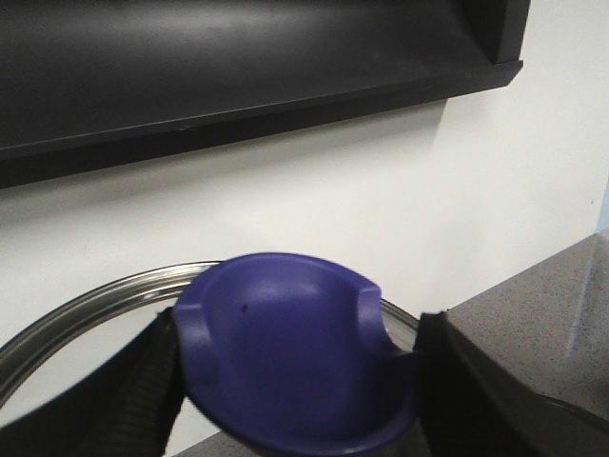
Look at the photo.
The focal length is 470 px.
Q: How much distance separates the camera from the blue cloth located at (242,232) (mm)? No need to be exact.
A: This image doesn't seem to have a blue cloth in it.
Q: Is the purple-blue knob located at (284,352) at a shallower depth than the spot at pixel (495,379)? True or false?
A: false
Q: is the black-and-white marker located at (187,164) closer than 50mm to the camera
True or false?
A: I can't find the black-and-white marker in this picture.
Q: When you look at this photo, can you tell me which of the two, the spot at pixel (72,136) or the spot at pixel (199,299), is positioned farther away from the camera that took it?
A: The spot at pixel (72,136) is deeper.
